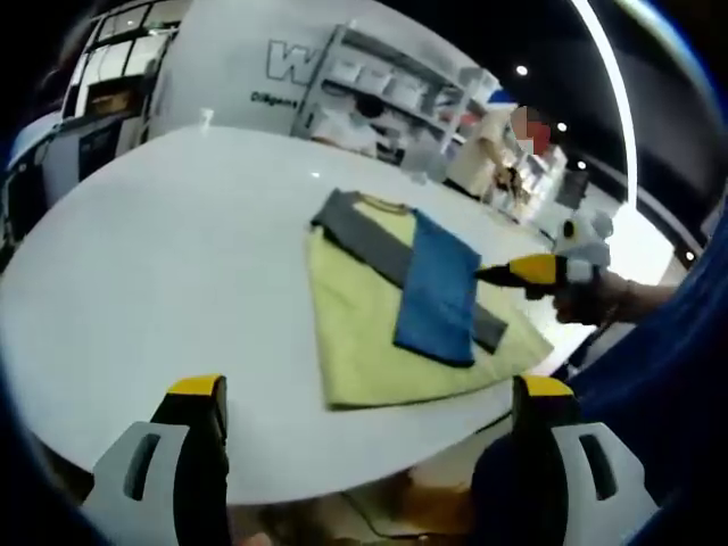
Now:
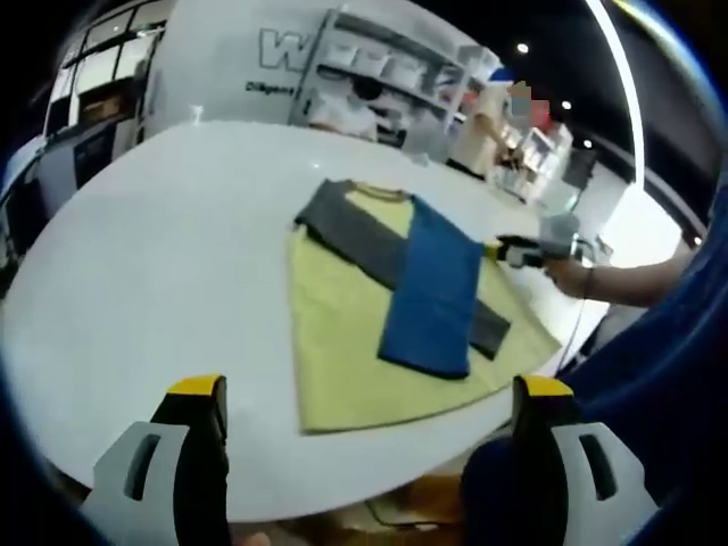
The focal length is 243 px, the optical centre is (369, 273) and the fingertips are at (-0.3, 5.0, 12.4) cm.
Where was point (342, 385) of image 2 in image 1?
[362, 366]
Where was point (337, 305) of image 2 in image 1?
[353, 297]
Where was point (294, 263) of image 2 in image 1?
[312, 259]
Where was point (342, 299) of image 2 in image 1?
[358, 293]
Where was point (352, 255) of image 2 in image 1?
[364, 256]
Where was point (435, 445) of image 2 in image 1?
[445, 426]
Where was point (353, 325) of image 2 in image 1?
[368, 316]
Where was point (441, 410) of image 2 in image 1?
[450, 393]
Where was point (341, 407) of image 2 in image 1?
[362, 386]
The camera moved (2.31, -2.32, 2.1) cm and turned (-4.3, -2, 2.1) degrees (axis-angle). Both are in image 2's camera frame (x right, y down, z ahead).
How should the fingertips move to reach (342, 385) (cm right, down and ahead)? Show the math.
Match in image 1: (362, 366)
Lens distortion: too large to triangulate
Estimated depth ≈ 16.5 cm
Right of the camera ≈ -2.0 cm
Down from the camera ≈ 8.3 cm
From the fingertips = (right, down, depth) − fingertips = (-2.0, 8.3, 16.5) − (-0.3, 5.0, 12.4) = (-1.7, 3.3, 4.1) cm
If I closed now, would that point be between the fingertips? no
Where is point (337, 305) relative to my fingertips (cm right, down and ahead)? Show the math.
Match in image 1: (353, 297)
Lens distortion: small
Corrected for the turn = (353, 297) rotated by (4.3, 2, -2.1) degrees = (362, 279)
Parallax in y = 279 − 305 = -26 px
Pixels from centre = 279 − 273 = 6 px
Depth = (focal length × move down − pixels from centre × move ahead) ÷ parallax = (243 × (-2.32) − 6 × 2.1) ÷ (-26) = (-563.76 − 12.6) ÷ (-26) = -576.36 ÷ (-26) = 22.2 cm
Right of the camera = (x − centre x) × depth ÷ focal length = (337 − 369) × 22.2 ÷ 243 = -2.9 cm
Down from the camera = (y − centre y) × depth ÷ focal length = (305 − 273) × 22.2 ÷ 243 = 2.9 cm
From the fingertips = (right, down, depth) − fingertips = (-2.9, 2.9, 22.2) − (-0.3, 5.0, 12.4) = (-2.6, -2.1, 9.8) cm
If I closed now, would that point be between the fingertips? no
